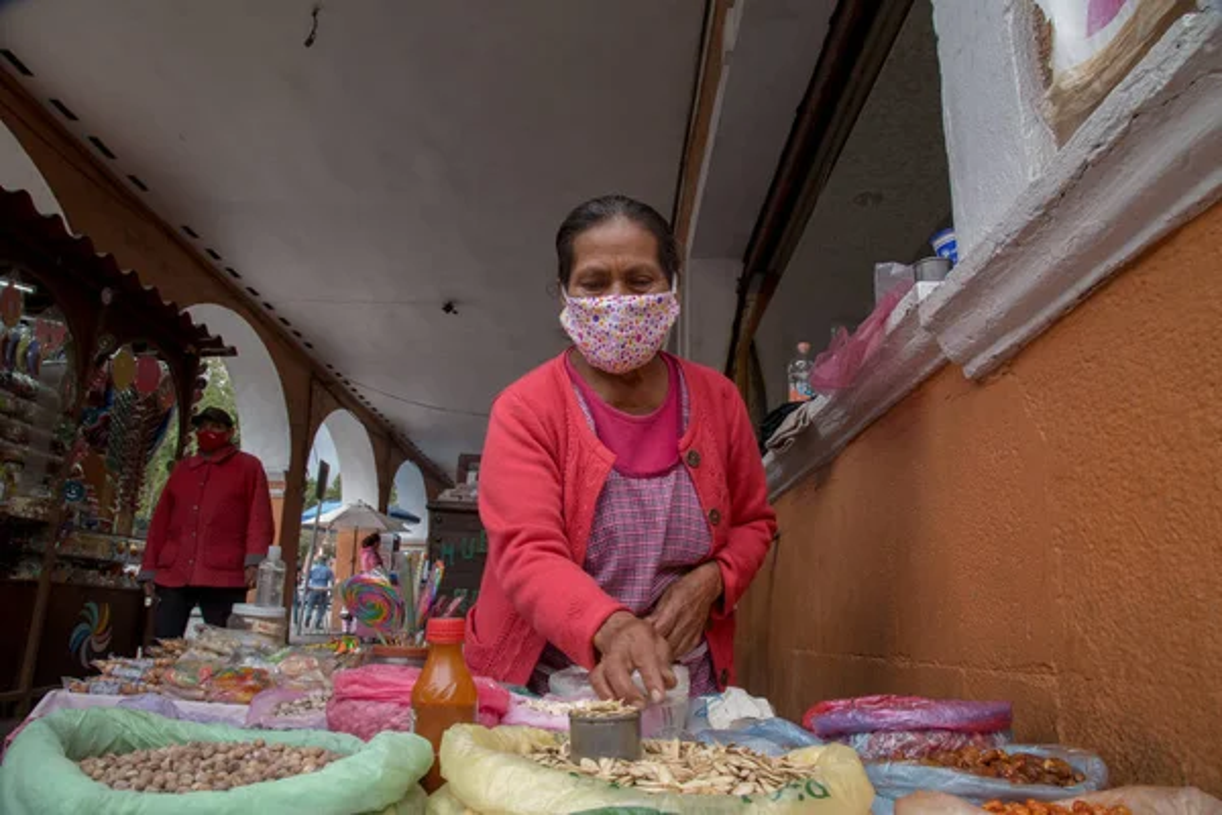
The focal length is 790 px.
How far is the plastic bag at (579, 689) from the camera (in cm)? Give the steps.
Opposite edges: (551, 694), (691, 694)
True size: about 20.7 cm
Apparent size = 691 - 551 = 140 px
Distance from the camera = focal length * true size / apparent size = 790 * 20.7 / 140 = 116.8 cm
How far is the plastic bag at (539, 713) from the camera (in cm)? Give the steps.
Opposite edges: (503, 719), (568, 727)
True size: about 9.8 cm
Apparent size = sqrt((568 - 503)^2 + (727 - 719)^2) = 65 px
Distance from the camera = focal length * true size / apparent size = 790 * 9.8 / 65 = 119.1 cm
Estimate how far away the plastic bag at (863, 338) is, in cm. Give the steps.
Opposite edges: (908, 281), (816, 392)
True size: about 35.4 cm
Apparent size = sqrt((908 - 816)^2 + (392 - 281)^2) = 144 px
Distance from the camera = focal length * true size / apparent size = 790 * 35.4 / 144 = 194.2 cm
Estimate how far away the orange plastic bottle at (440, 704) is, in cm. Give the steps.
Opposite edges: (428, 620), (441, 783)
True size: about 21.6 cm
Apparent size = sqrt((441 - 428)^2 + (783 - 620)^2) = 164 px
Distance from the camera = focal length * true size / apparent size = 790 * 21.6 / 164 = 104.0 cm
